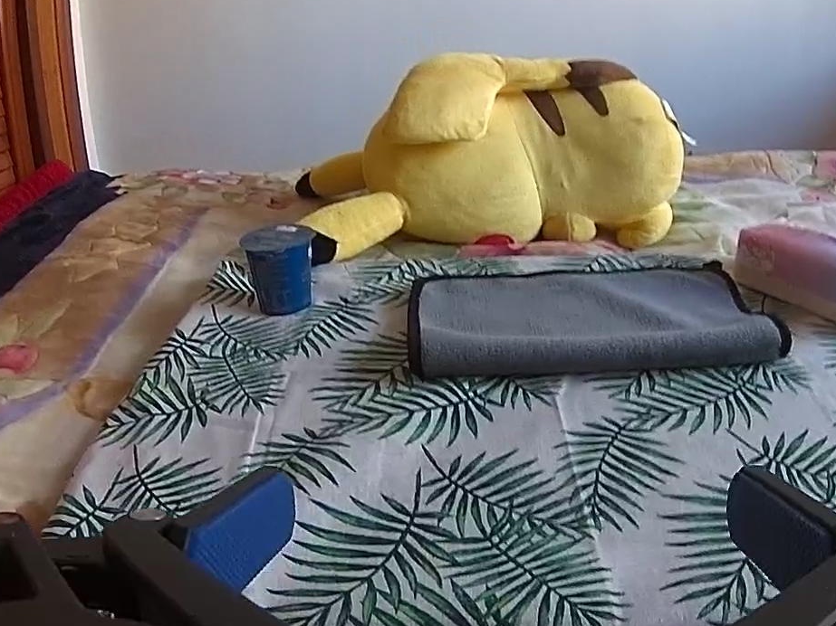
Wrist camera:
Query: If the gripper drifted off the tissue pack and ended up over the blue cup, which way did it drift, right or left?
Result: Left.
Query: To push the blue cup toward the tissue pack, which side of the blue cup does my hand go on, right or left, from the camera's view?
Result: Left.
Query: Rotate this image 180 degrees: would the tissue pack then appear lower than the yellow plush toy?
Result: No.
